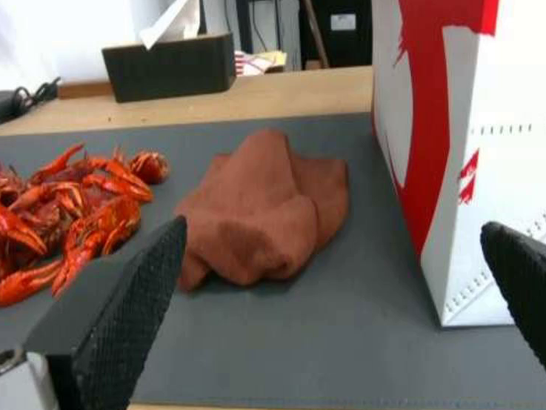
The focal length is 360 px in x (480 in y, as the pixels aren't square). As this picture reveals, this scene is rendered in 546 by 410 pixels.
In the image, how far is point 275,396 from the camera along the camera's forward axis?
0.682 ft

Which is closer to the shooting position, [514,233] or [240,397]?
[514,233]

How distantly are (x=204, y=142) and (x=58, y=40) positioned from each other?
530 mm

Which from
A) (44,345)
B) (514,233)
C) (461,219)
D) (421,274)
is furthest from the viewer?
(421,274)

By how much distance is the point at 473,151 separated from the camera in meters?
0.179

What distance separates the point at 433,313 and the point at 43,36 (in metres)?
0.929

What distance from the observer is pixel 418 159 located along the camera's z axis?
0.803ft

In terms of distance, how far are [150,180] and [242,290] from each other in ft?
0.688

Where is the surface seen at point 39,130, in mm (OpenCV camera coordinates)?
(-407, -97, 665)

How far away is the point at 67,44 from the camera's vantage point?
2.732 ft

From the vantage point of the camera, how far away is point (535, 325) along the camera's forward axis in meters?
0.095

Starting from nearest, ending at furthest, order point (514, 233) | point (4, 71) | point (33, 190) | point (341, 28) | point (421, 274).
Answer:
point (514, 233)
point (421, 274)
point (33, 190)
point (4, 71)
point (341, 28)

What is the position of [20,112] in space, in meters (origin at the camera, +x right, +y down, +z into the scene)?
(-0.498, -0.137, 0.755)

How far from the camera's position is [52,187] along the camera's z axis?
0.356m

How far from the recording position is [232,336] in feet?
0.806

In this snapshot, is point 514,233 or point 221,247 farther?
point 221,247

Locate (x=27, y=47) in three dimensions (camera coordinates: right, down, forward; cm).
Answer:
(-55.5, -26.8, 86.6)

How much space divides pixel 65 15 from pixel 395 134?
0.798m

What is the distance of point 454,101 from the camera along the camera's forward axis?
0.616ft

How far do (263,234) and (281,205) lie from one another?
42 millimetres

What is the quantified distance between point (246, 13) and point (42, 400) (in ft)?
4.485

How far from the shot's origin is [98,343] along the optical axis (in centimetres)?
8.0

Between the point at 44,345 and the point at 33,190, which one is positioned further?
the point at 33,190
